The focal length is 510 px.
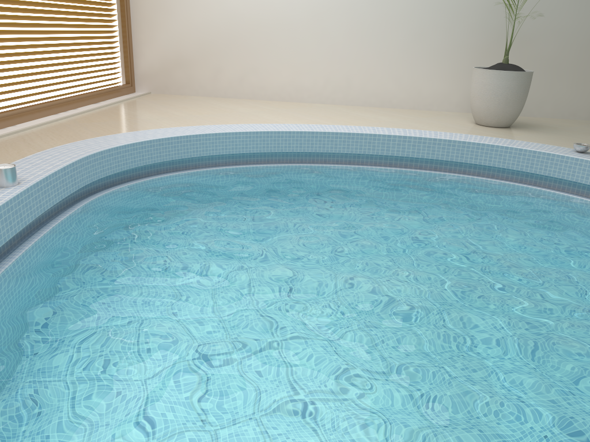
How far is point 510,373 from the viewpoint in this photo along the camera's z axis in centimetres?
202

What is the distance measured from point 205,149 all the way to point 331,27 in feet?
10.7

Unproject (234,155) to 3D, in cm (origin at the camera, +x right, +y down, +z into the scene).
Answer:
(-57, -62, 482)

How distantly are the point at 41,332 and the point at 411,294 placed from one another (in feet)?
5.62

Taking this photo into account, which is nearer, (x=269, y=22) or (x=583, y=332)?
(x=583, y=332)

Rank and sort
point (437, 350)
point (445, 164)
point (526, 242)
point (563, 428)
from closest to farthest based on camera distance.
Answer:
point (563, 428), point (437, 350), point (526, 242), point (445, 164)

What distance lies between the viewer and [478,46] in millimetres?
6684

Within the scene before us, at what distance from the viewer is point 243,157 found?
4.86 metres

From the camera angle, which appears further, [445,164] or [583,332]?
[445,164]

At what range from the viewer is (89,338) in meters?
2.11

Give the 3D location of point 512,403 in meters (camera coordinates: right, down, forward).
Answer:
(0.79, 0.66, 1.86)

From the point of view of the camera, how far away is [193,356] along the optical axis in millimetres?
2032

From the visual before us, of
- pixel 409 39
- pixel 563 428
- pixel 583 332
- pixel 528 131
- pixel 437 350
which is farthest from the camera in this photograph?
pixel 409 39

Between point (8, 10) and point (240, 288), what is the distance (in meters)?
4.26

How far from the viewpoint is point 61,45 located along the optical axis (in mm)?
5926

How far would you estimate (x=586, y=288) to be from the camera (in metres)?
2.75

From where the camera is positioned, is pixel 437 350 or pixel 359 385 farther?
pixel 437 350

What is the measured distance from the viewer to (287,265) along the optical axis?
9.34 feet

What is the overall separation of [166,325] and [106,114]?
13.3ft

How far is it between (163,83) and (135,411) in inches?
250

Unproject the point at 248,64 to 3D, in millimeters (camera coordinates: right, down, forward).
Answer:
(-646, -2186, 7113)

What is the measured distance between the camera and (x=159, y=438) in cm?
162

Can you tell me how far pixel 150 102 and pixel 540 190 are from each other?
4693mm
